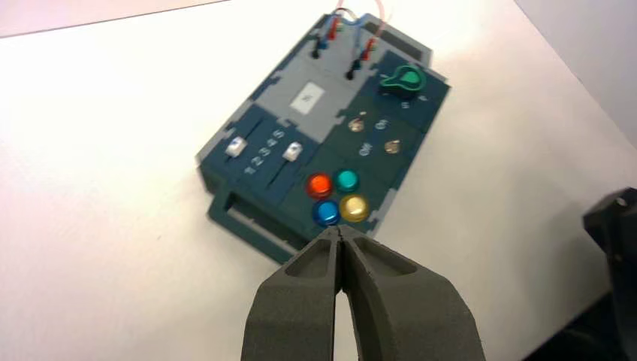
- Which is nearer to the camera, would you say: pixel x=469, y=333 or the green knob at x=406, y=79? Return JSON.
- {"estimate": "pixel x=469, y=333"}
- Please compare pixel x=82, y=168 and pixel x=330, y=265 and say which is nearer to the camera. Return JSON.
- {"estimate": "pixel x=330, y=265"}
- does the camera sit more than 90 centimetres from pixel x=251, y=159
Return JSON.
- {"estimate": false}
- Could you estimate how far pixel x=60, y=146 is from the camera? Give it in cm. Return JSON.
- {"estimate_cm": 42.5}
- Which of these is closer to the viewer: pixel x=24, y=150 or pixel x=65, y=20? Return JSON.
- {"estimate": "pixel x=24, y=150"}
